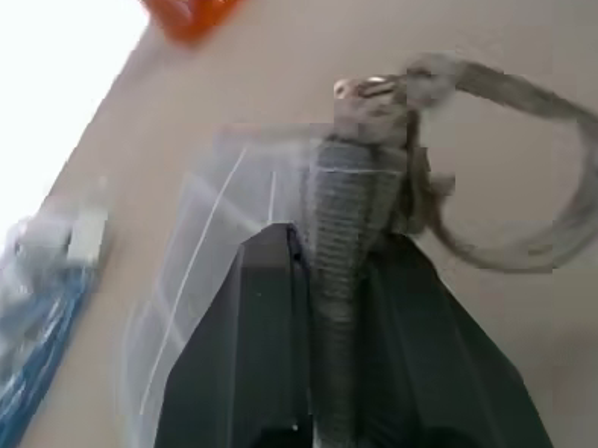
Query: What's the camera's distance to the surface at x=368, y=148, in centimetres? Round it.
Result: Measured from the camera, the surface at x=368, y=148 is 7 cm away.
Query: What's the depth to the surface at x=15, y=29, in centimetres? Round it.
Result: From the lens, the surface at x=15, y=29 is about 73 cm away.
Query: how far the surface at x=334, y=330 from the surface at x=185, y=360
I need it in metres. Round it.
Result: A string stretched from the surface at x=334, y=330 to the surface at x=185, y=360 would measure 0.02 m.
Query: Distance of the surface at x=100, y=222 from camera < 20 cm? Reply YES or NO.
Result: NO
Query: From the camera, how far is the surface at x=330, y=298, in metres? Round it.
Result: The surface at x=330, y=298 lies at roughly 0.08 m from the camera.
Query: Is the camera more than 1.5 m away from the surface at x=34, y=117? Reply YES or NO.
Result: NO
